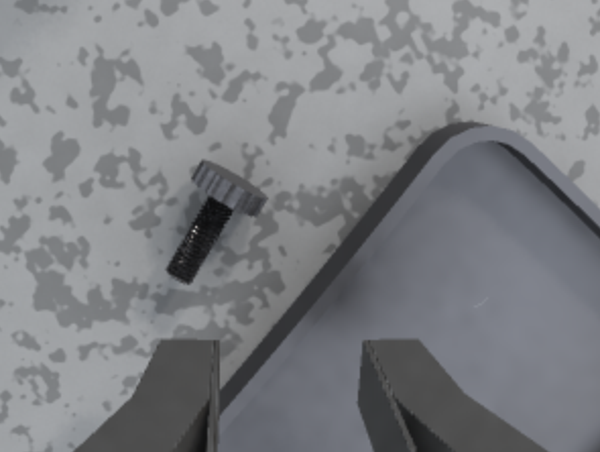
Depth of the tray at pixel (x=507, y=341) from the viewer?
The camera is 14.2 cm from the tray at pixel (x=507, y=341).
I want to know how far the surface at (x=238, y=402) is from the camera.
Roughly 13.0 cm.
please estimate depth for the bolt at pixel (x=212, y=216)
Around 12.4 cm.
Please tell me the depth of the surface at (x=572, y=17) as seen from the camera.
I'd estimate 13.1 cm.
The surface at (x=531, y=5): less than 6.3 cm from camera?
No.
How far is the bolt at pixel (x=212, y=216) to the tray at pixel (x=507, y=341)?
roughly 7.0 cm
